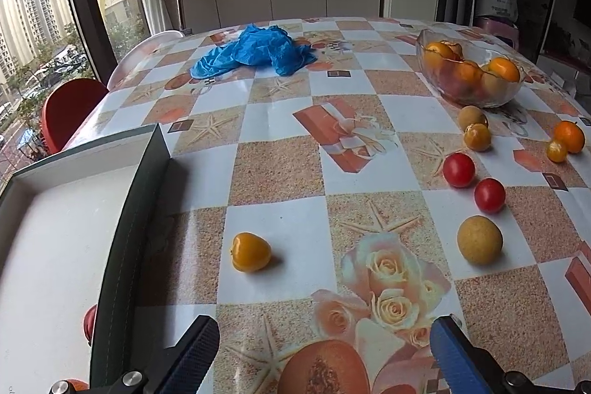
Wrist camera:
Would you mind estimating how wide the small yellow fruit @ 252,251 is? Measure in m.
0.021

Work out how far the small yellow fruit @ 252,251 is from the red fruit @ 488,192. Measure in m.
0.145

